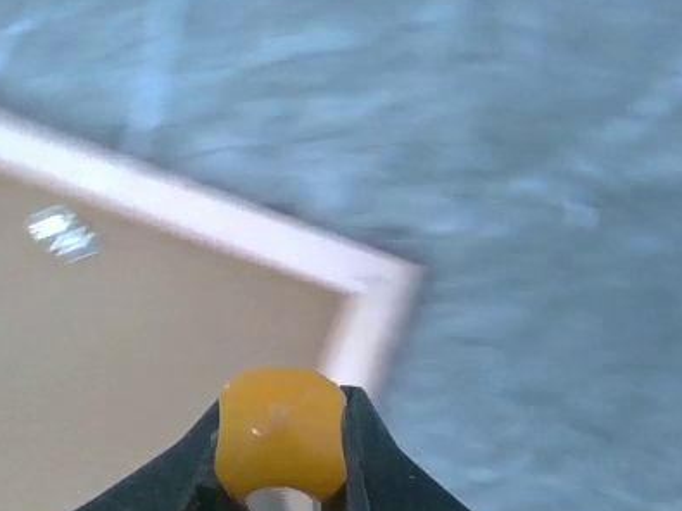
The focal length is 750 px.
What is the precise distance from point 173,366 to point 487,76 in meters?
0.146

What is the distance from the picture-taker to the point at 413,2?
26.3 cm

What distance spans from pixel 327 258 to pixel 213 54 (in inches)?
3.24

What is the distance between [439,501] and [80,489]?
8.02 inches

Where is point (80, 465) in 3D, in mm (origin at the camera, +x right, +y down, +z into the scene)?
(-91, 73, 254)

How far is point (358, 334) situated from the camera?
253 millimetres

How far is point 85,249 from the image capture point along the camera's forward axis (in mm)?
258

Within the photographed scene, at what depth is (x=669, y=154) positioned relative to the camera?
10.20 inches

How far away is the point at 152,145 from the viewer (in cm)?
26.6

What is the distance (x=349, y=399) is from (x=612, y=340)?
15.6 centimetres

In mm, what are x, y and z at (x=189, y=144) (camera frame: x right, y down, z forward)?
(-54, -39, 265)

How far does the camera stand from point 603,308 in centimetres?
25.9

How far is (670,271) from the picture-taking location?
0.258 m

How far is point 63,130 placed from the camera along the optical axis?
0.266 m

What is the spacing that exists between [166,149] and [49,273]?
0.195 feet

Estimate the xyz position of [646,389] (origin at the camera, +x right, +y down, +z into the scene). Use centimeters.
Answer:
(10.5, 4.6, 25.8)

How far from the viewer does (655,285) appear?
0.258 metres
